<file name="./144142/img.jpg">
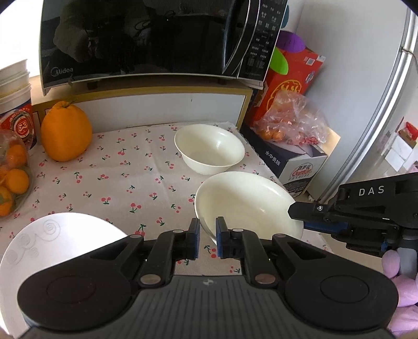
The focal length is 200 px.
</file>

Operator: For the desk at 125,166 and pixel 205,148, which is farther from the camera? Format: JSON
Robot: {"value": "pixel 205,148"}
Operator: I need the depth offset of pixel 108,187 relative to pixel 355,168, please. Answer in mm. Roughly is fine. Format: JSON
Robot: {"value_mm": -311}
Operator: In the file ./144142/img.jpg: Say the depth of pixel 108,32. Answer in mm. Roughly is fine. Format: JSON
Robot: {"value_mm": 207}
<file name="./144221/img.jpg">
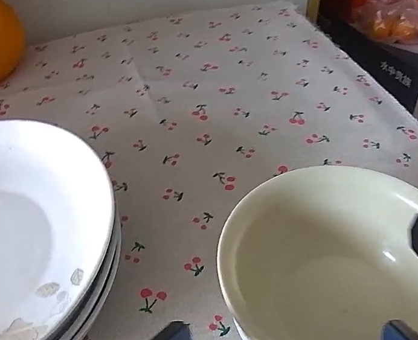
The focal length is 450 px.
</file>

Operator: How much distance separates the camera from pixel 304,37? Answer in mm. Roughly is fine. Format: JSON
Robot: {"value_mm": 457}
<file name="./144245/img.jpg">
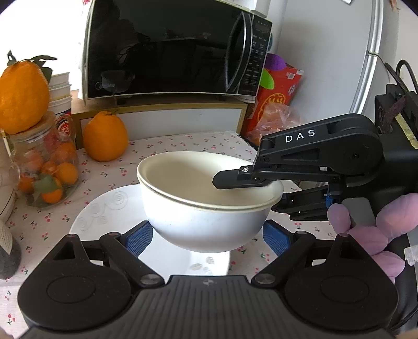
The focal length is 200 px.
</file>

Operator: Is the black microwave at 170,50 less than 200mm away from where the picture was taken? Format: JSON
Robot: {"value": false}
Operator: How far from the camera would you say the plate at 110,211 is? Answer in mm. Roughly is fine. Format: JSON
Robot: {"value_mm": 220}
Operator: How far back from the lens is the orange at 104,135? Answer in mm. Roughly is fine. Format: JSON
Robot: {"value_mm": 317}
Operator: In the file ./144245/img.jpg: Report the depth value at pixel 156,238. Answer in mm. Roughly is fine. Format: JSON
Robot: {"value_mm": 219}
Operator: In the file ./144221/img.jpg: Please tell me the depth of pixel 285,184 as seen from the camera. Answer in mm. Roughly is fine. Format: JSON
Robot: {"value_mm": 208}
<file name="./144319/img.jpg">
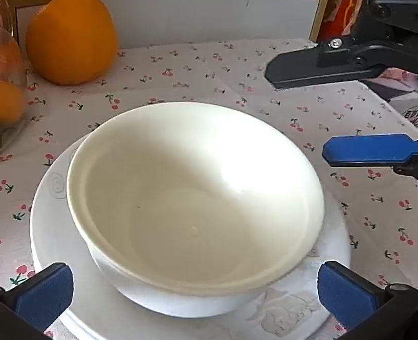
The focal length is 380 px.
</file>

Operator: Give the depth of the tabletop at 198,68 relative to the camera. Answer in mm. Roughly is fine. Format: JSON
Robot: {"value_mm": 439}
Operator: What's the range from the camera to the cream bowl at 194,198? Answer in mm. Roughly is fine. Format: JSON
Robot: {"value_mm": 211}
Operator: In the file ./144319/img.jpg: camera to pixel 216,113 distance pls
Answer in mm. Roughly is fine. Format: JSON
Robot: {"value_mm": 207}
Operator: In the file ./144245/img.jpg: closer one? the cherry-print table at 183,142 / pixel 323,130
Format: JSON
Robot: {"value": "pixel 323,130"}
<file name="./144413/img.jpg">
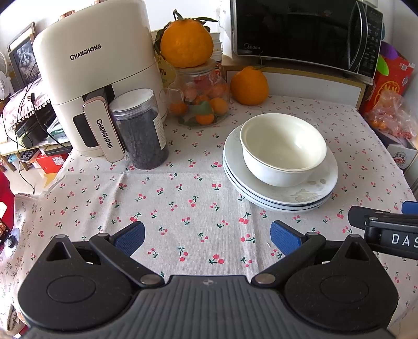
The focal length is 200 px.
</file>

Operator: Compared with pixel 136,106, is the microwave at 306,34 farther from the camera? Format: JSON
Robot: {"value": true}
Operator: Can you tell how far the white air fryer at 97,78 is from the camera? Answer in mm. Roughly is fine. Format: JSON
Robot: {"value_mm": 245}
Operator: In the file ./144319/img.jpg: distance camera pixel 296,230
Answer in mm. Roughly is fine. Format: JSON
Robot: {"value_mm": 165}
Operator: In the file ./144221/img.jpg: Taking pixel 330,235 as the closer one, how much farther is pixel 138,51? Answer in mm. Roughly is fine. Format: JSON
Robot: {"value_mm": 235}
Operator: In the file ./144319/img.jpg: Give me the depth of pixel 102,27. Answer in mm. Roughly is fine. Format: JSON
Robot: {"value_mm": 348}
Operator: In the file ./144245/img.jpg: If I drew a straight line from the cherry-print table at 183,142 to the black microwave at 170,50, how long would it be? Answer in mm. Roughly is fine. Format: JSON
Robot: {"value_mm": 227}
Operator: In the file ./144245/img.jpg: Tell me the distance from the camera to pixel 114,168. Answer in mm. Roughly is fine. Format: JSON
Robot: {"value_mm": 334}
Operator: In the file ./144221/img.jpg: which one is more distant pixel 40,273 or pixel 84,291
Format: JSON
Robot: {"value": "pixel 40,273"}
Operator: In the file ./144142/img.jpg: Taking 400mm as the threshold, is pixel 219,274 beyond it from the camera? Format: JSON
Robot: {"value": false}
